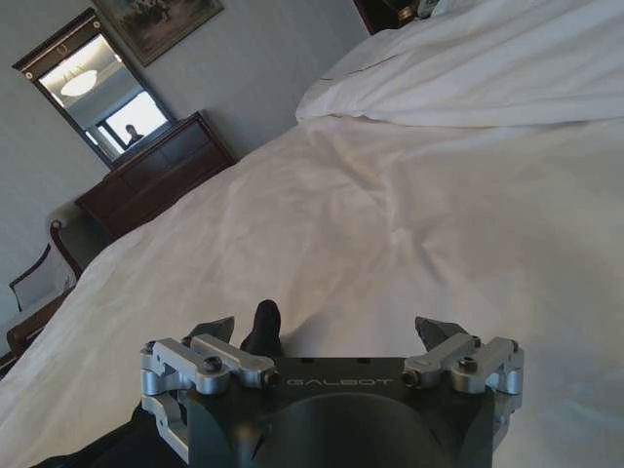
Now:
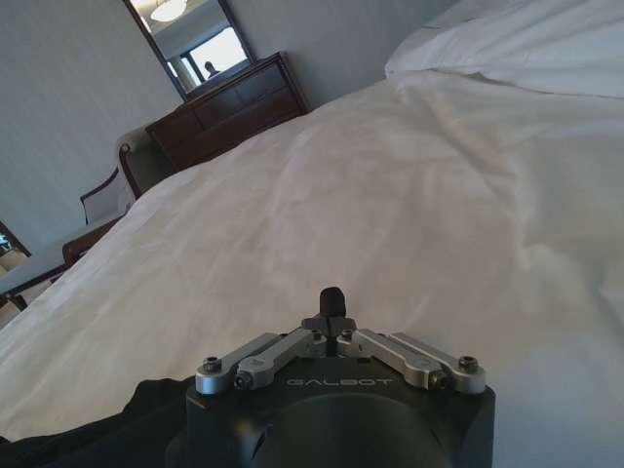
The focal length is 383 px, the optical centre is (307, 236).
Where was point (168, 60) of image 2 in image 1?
[85, 130]
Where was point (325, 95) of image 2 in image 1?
[248, 144]
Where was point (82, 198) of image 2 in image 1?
[11, 284]
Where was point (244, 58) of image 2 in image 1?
[164, 120]
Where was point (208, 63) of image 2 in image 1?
[129, 126]
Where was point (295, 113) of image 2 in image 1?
[224, 165]
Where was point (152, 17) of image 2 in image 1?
[63, 92]
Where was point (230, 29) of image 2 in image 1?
[145, 93]
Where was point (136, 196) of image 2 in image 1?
[74, 269]
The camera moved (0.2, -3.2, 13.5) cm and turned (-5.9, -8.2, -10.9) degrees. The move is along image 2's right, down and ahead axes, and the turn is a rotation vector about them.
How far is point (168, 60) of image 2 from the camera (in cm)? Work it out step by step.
Match in image 1: (85, 130)
Lens distortion: small
Without the rotation = (85, 130) rotated by (5.9, 8.2, 10.9) degrees = (172, 60)
Parallax in x = 172 - 168 = 4 px, too small to triangulate
Estimated depth ≈ 308.6 cm
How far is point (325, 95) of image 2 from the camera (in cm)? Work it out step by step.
Match in image 1: (248, 144)
Lens distortion: small
Without the rotation = (248, 144) rotated by (5.9, 8.2, 10.9) degrees = (325, 98)
Parallax in y = 98 - 95 = 3 px, too small to triangulate
Estimated depth ≈ 318.4 cm
